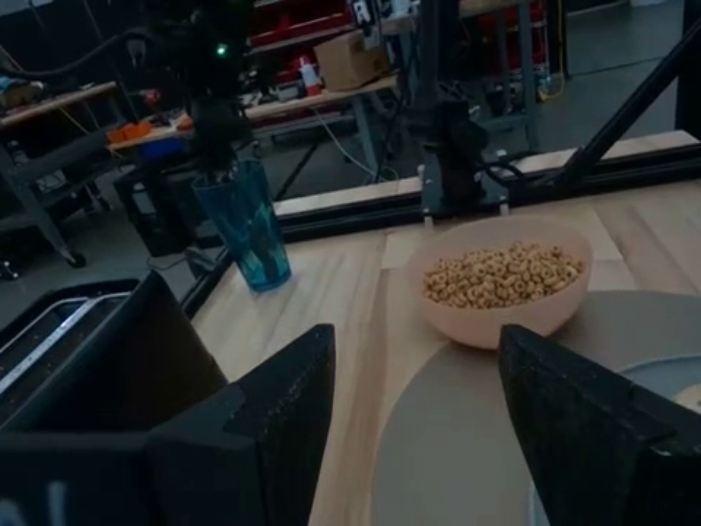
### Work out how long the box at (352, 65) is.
It comes to about 1.3 feet.

